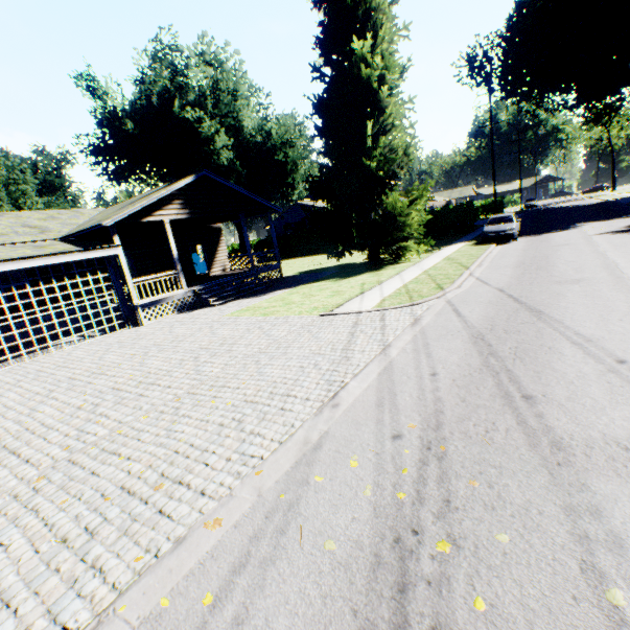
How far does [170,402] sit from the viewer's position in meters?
6.53

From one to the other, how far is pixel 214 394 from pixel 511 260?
13679 mm

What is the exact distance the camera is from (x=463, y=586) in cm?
243

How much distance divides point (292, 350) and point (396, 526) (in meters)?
5.32

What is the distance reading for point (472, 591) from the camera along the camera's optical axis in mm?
2385

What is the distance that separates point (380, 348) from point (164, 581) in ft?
17.3

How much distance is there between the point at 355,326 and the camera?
8960 millimetres

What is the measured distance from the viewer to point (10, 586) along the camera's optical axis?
124 inches

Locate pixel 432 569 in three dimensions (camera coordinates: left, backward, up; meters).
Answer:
(-0.90, -2.59, -1.97)

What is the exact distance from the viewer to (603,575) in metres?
2.33

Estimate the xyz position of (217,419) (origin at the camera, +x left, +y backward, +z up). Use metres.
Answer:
(1.55, -5.40, -1.67)

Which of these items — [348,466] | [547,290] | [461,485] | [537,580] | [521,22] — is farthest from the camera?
[521,22]

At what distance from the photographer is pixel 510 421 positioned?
4.09 meters

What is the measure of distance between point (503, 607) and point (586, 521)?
43.1 inches

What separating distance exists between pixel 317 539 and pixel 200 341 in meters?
8.58

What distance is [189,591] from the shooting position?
9.17ft

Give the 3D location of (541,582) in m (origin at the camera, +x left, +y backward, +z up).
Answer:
(-1.61, -2.36, -1.90)

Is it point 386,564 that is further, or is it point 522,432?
point 522,432

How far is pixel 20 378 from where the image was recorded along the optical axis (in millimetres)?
10261

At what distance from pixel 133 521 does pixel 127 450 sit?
167 centimetres

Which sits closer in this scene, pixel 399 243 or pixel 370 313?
pixel 370 313

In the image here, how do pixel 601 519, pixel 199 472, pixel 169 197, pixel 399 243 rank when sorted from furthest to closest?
pixel 399 243 → pixel 169 197 → pixel 199 472 → pixel 601 519

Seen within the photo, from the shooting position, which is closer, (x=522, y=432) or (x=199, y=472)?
(x=522, y=432)
